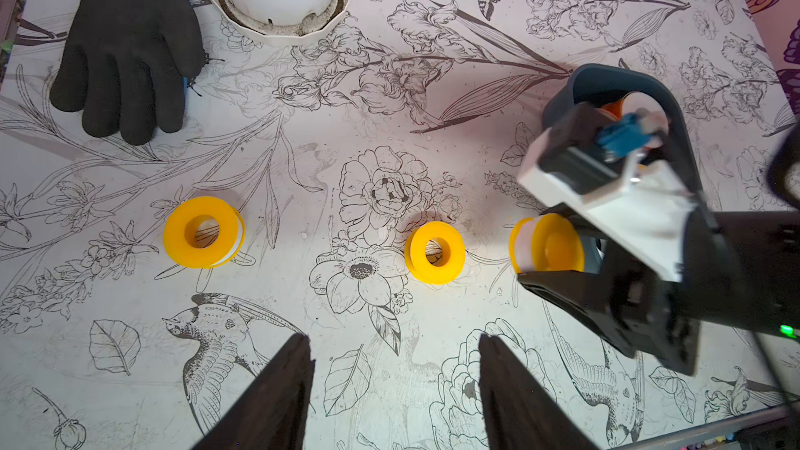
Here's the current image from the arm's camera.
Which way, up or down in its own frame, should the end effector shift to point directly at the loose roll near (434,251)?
Move the gripper down.
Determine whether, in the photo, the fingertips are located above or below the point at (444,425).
The fingertips appear above the point at (444,425) in the photo.
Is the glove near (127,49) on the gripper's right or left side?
The glove near (127,49)? left.
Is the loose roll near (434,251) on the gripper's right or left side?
The loose roll near (434,251)? right.
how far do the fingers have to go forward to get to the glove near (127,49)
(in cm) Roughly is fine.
24 cm.
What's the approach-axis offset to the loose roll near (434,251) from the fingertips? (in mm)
192 mm along the approach axis.
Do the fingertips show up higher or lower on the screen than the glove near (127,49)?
The fingertips are lower in the picture.
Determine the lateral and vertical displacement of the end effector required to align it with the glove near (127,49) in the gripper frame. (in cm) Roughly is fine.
Go 26 cm to the left and 7 cm up.
